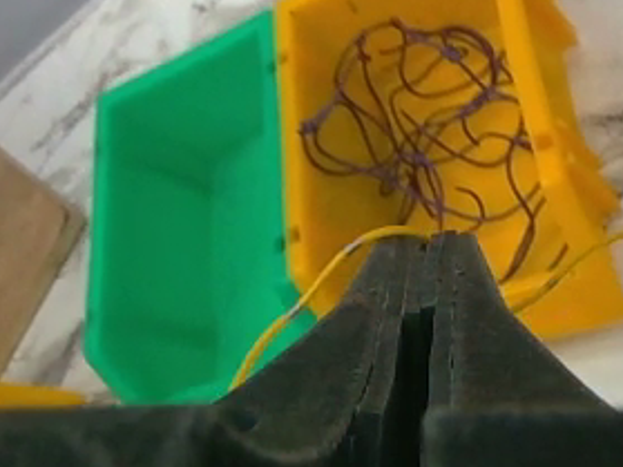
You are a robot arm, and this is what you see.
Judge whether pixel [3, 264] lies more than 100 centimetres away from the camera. nope
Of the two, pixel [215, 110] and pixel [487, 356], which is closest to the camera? pixel [487, 356]
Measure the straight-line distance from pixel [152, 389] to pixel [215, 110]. 14.8 centimetres
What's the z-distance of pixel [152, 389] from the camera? 44.3 centimetres
